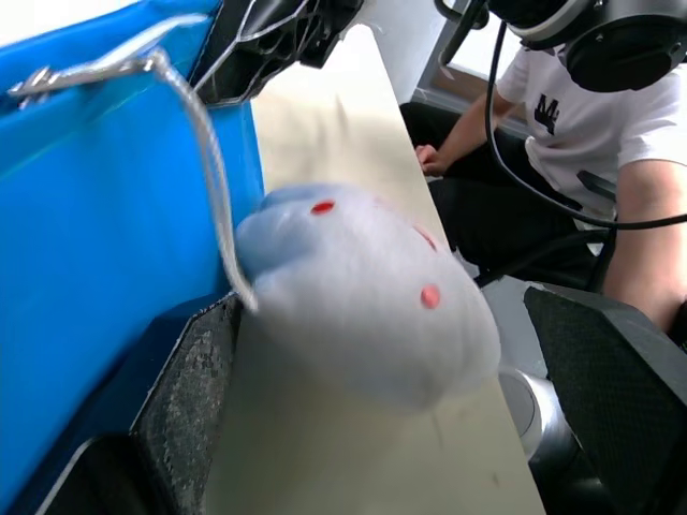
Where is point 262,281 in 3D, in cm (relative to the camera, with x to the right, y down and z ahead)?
(-1.7, 0.5, 8.6)

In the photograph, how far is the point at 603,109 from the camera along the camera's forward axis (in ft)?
2.345

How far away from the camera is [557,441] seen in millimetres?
288

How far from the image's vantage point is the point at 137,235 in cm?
7.0

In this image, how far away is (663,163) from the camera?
56.9 centimetres

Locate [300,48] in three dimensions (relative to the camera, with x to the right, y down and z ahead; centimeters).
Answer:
(-1.3, -6.2, 12.6)

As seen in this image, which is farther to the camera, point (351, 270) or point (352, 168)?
point (352, 168)

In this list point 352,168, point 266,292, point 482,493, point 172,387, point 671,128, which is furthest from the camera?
point 671,128

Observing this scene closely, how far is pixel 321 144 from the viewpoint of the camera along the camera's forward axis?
0.259m

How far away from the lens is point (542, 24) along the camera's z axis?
0.809 ft

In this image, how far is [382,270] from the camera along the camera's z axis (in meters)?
0.091

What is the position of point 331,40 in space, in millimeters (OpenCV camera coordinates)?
(-5, -81, 158)

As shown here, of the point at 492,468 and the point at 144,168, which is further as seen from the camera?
the point at 492,468

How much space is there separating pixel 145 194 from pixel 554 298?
8.3 centimetres

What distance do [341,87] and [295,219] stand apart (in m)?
0.275

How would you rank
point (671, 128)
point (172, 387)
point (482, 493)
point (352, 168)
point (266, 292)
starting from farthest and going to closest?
1. point (671, 128)
2. point (352, 168)
3. point (482, 493)
4. point (266, 292)
5. point (172, 387)

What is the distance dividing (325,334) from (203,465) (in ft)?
0.104

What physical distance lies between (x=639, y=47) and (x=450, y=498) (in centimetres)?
26.3

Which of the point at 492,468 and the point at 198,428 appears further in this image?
the point at 492,468

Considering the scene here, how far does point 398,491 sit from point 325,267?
0.068m

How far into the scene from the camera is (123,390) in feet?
0.188

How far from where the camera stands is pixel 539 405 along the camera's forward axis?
29.5 cm

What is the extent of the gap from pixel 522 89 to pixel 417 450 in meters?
0.896
